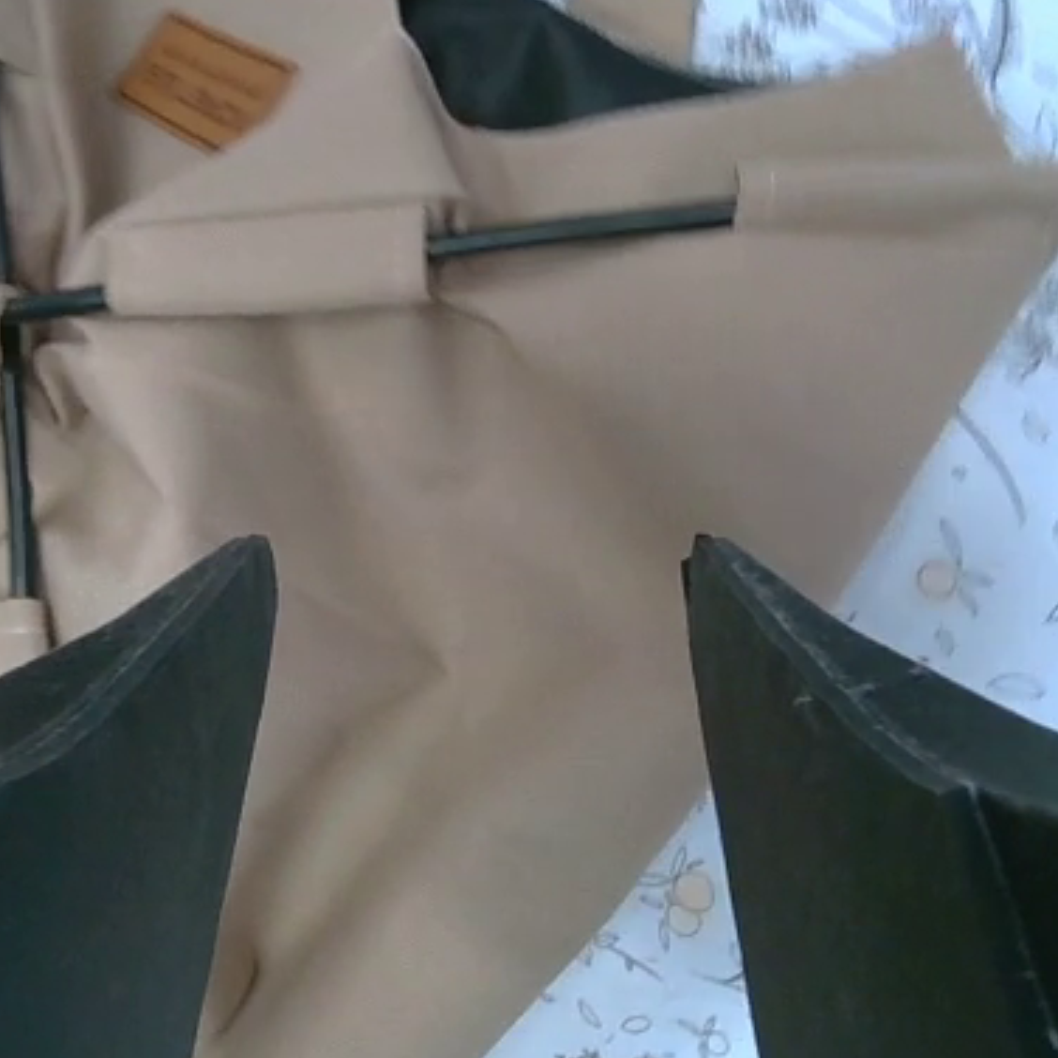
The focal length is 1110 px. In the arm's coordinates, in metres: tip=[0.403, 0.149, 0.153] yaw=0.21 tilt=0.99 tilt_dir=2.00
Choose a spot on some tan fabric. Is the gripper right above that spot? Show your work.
Tan fabric: at (648, 12)
Going straight down, the gripper lands at: (625, 543)
Offset right in the image ~ 0.000 m
Offset up in the image ~ 0.136 m
Image right, in the arm's axes = (cos(yaw), sin(yaw)) = (cos(0.21), sin(0.21)) = (0.978, 0.208)
Image up, in the arm's axes = (-sin(yaw), cos(yaw)) = (-0.208, 0.978)
Move = offset right * image right + offset up * image up = 0.000 * (0.978, 0.208) + 0.136 * (-0.208, 0.978) = (-0.028, 0.133) m
New position = tip + move = (0.403, 0.149) + (-0.028, 0.133) = (0.375, 0.282) m
Length of the move = sqrt((-0.028)**2 + 0.133**2) = 0.136 m
Lined up (within 0.02 m)? 0.136 >= 0.02, so no
